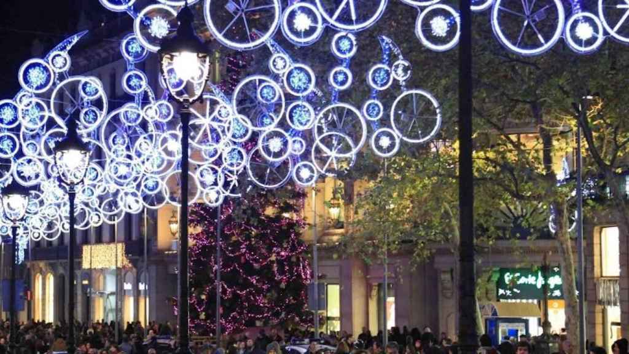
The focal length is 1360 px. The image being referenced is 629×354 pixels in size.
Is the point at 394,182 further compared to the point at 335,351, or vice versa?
the point at 394,182

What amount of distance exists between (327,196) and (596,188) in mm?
23707

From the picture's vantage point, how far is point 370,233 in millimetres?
41469

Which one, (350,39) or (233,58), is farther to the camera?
(233,58)

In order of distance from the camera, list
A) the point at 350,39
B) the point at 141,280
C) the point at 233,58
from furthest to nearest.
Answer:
the point at 141,280 → the point at 233,58 → the point at 350,39

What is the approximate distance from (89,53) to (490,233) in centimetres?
4520

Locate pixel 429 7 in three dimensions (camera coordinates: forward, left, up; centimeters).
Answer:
(2062, -174, 257)

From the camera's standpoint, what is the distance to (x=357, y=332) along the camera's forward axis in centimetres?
5578

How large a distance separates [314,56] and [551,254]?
55.0 ft

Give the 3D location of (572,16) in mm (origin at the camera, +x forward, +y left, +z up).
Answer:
(19547, -3711, 2299)

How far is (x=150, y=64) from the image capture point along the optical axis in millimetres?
71562

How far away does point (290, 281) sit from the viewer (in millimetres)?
53969

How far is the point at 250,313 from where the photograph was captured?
5394 cm

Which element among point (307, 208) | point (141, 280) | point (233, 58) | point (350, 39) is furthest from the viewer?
point (141, 280)

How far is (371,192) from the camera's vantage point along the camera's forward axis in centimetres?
3844

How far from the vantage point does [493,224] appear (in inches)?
1657

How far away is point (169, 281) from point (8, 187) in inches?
1478

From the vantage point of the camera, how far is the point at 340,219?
5706 cm

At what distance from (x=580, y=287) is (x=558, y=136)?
7.29 m

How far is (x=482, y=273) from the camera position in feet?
157

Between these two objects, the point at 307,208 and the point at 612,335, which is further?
the point at 307,208

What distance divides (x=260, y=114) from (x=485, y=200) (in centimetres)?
665

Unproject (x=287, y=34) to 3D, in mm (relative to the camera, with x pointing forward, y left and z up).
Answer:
(21828, 429, 2281)
